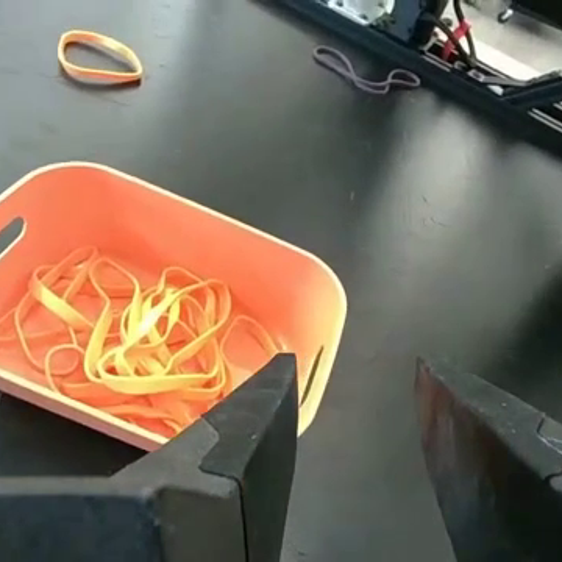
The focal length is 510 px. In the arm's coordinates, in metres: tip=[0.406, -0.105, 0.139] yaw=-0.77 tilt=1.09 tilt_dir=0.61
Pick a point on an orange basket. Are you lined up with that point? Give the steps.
Orange basket: pixel (120, 297)
Spot straight below the gripper: (227, 537)
Gap right in the image ≈ -0.066 m
Gap up in the image ≈ 0.096 m
Image right, in the arm's axes = (cos(yaw), sin(yaw)) = (cos(-0.77), sin(-0.77)) = (0.718, -0.696)
Image up, in the arm's axes = (-sin(yaw), cos(yaw)) = (0.696, 0.718)
Move = gap right · image right + gap up · image up = -0.066 · (0.718, -0.696) + 0.096 · (0.696, 0.718) = (0.019, 0.115) m
Target = tip + move = (0.406, -0.105) + (0.019, 0.115) = (0.425, 0.010) m
Distance to move = √(0.019² + 0.115²) = 0.117 m
Lined up (within 0.02 m)? 0.117 ≥ 0.02, so no
